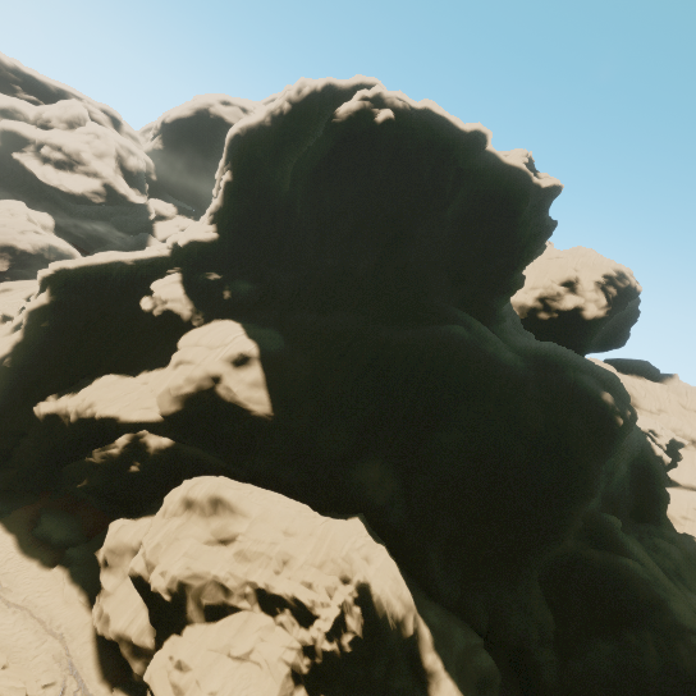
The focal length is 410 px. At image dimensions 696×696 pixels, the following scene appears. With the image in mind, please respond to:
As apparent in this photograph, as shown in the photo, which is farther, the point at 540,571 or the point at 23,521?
the point at 540,571

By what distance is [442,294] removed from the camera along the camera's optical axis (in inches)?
1678

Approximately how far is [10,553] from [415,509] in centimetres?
2718

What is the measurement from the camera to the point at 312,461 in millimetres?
32034

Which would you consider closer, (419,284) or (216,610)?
(216,610)

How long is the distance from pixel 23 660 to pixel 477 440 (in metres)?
29.6

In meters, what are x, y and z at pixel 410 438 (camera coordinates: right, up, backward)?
(5.36, -7.55, -34.74)

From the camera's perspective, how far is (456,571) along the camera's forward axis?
99.7 feet

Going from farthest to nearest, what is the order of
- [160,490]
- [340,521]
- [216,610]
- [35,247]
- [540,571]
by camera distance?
[35,247] → [540,571] → [160,490] → [340,521] → [216,610]

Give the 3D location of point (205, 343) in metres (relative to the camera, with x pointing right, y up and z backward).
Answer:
(-11.06, 0.44, -32.74)

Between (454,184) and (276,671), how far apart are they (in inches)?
1548

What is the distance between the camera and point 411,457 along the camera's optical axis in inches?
1328

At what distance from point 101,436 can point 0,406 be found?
39.8 feet

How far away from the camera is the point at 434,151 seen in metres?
36.7

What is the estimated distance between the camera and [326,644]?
19.5 m

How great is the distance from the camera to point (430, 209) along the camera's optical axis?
1473 inches

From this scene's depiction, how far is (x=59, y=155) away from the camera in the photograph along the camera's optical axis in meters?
80.7

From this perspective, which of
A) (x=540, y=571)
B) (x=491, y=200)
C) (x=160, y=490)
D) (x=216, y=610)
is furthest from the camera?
(x=491, y=200)

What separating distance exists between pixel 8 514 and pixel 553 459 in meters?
40.3

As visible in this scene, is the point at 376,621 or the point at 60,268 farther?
the point at 60,268

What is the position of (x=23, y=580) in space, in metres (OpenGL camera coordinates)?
(-20.06, -14.36, -27.25)

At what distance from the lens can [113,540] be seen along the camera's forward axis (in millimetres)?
25881

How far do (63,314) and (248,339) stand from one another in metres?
15.5
